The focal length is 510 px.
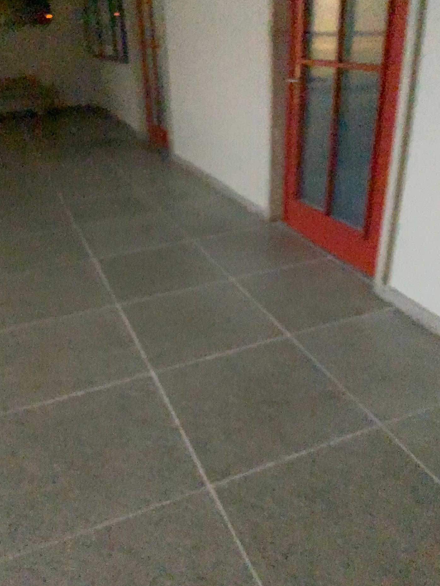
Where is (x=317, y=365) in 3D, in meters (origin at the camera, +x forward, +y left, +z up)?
(2.25, -0.43, -0.32)

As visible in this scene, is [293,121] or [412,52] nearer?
[412,52]

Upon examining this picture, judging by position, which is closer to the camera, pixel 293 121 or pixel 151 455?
pixel 151 455

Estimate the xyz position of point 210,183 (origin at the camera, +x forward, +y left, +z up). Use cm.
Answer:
(477, 9, 103)

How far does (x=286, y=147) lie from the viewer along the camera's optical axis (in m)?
3.54

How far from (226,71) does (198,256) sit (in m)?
1.69

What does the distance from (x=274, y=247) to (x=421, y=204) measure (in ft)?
3.94

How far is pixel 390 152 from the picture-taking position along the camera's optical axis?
2.57 metres

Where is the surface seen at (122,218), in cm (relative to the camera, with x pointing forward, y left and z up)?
(401, 76, 58)

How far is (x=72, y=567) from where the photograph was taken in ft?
4.75

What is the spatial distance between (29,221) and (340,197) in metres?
2.40

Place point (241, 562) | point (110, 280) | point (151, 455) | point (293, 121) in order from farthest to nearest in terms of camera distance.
1. point (293, 121)
2. point (110, 280)
3. point (151, 455)
4. point (241, 562)

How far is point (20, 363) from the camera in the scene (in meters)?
2.34

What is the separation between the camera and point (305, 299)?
2776 millimetres

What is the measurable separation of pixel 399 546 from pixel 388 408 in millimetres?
597

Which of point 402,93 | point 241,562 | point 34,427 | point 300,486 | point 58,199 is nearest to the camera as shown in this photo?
point 241,562

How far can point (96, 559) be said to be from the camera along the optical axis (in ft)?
4.81

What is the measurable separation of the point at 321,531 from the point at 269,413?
0.54 m

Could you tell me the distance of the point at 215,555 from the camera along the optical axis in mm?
1460

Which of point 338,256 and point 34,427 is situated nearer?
point 34,427

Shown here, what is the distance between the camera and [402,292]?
2.65 metres

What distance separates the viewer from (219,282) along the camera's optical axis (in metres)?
2.99

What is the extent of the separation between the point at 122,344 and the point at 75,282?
0.78 meters
